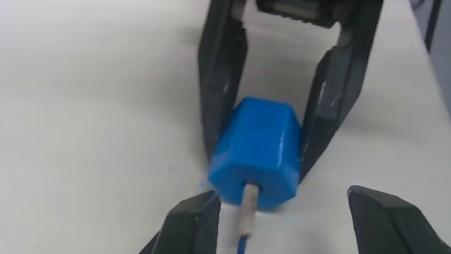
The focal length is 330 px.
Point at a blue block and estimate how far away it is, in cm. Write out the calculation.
Position in the image: (259, 145)
Edge pixels: (217, 146), (299, 160)
Size in the image = √((299 − 217)² + (160 − 146)²) = 83 px
Actual size ≈ 3.0 cm
Distance from the camera = focal length × actual size ÷ size in the image = 330 × 3.0 ÷ 83 = 11.9 cm
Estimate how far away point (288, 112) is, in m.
0.121
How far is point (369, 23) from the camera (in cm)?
11.8
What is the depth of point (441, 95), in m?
0.185
